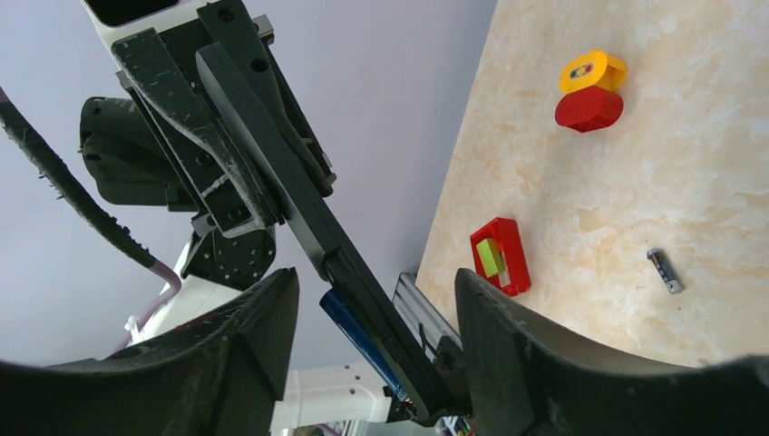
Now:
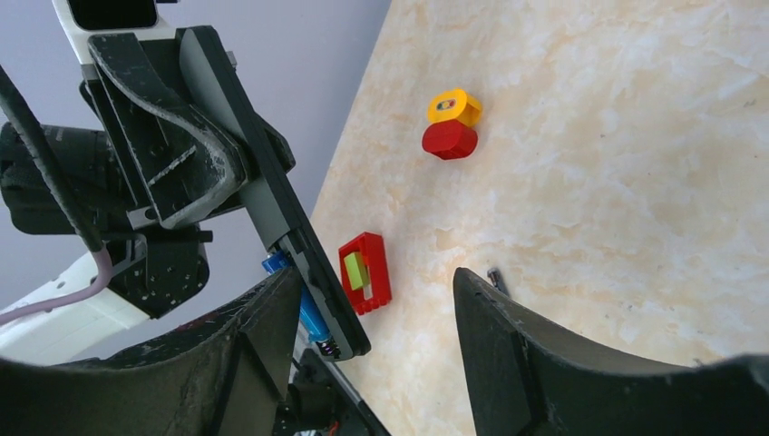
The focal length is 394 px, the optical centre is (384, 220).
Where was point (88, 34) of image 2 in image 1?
moved
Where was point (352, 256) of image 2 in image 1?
[485, 243]
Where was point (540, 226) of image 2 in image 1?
[716, 196]
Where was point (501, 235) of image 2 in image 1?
[663, 210]
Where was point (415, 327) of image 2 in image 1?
[561, 315]
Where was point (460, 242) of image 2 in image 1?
[608, 222]
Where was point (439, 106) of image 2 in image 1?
[573, 74]
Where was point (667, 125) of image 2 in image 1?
out of view
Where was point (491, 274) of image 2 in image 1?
[653, 256]
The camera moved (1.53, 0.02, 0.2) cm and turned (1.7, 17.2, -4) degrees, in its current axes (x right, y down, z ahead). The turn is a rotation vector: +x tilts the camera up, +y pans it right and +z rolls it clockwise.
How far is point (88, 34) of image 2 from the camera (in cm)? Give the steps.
In image 1: it moved, so can't triangulate
Depth ≈ 20.4 cm
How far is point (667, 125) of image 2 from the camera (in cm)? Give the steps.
In image 1: out of view, so can't triangulate
Depth ≈ 32.2 cm
